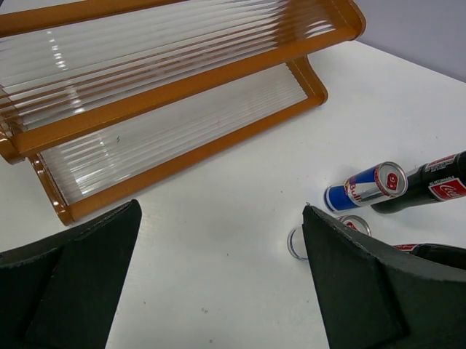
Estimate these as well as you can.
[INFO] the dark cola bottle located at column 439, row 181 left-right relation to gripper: right
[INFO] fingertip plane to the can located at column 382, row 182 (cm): 16.6
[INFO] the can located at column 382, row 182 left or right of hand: right
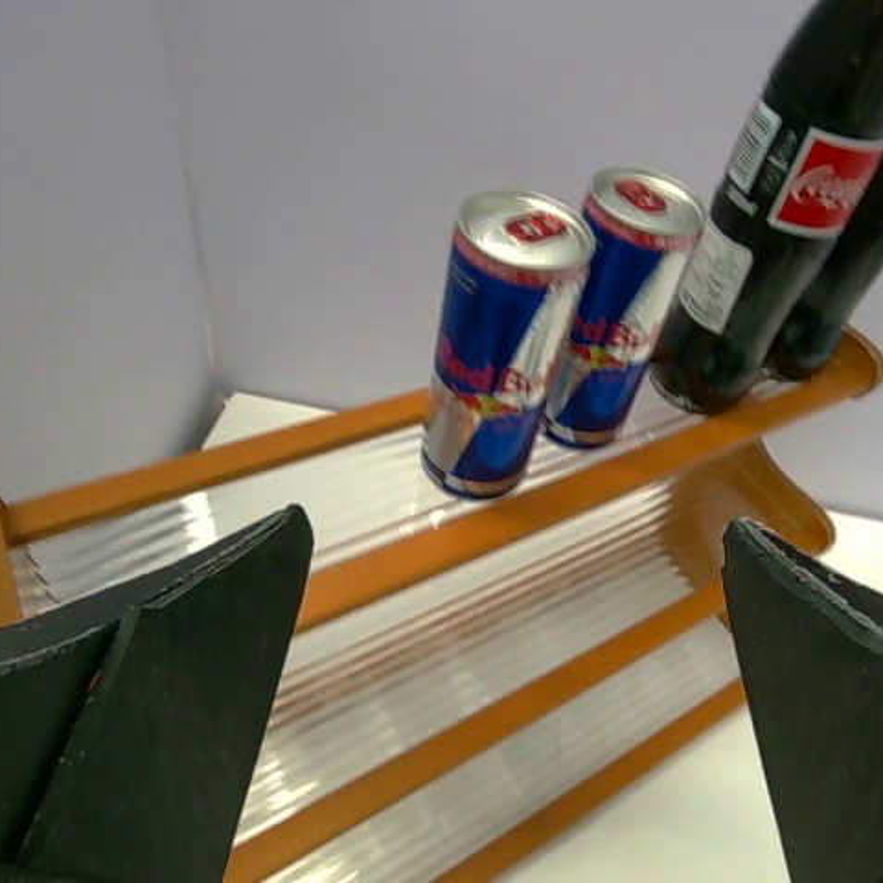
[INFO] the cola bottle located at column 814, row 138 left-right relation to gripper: right
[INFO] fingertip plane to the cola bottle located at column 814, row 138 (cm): 21.3
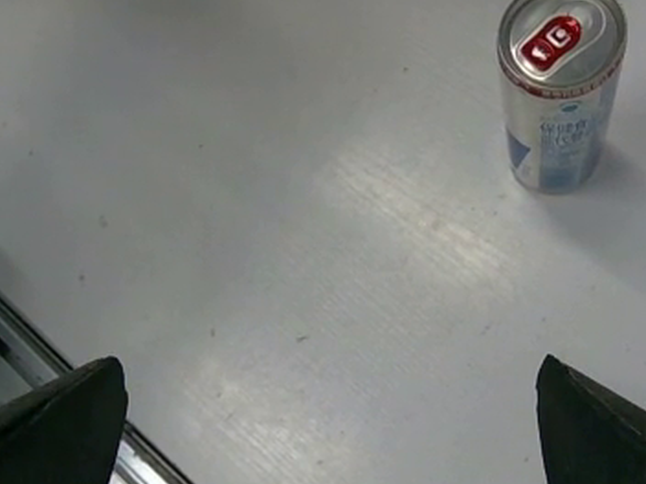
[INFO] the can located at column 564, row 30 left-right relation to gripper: right
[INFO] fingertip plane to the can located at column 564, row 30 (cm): 18.9
